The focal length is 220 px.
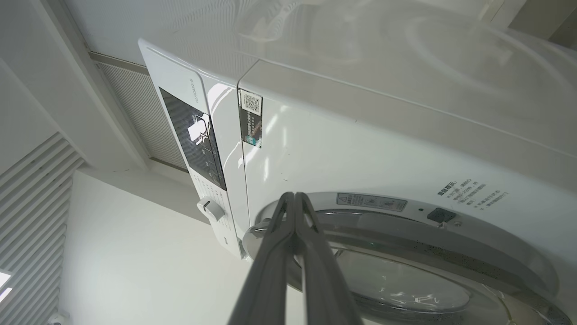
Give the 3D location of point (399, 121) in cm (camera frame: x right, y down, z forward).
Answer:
(9.2, -3.4, 18.6)

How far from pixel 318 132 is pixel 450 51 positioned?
0.209 metres

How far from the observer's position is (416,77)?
224 mm

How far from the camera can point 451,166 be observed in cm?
17.3

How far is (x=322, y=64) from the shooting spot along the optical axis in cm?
22.3

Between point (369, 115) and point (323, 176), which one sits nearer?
point (369, 115)

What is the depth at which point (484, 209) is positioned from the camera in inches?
7.48

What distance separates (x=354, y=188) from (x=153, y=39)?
0.855ft

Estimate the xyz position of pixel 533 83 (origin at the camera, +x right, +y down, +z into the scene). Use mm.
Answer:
(286, -92, 248)

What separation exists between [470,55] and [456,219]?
19.9cm

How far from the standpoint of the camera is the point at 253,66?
213 mm

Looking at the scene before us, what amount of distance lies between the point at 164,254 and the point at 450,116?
4.677 feet

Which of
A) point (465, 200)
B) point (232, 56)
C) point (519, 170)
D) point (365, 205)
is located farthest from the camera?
point (365, 205)

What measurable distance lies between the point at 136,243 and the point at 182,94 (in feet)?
4.449

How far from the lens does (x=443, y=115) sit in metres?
0.192

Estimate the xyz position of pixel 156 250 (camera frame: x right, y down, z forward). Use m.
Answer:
(-0.740, 0.493, 1.220)

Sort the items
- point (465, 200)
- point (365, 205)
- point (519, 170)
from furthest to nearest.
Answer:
point (365, 205) > point (465, 200) > point (519, 170)

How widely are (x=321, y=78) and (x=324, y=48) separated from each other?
51 mm

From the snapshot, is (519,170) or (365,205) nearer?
(519,170)

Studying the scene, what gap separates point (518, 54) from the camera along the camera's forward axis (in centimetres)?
29.0

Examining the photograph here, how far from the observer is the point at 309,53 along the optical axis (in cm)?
23.2

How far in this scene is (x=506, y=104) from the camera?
21.1 cm
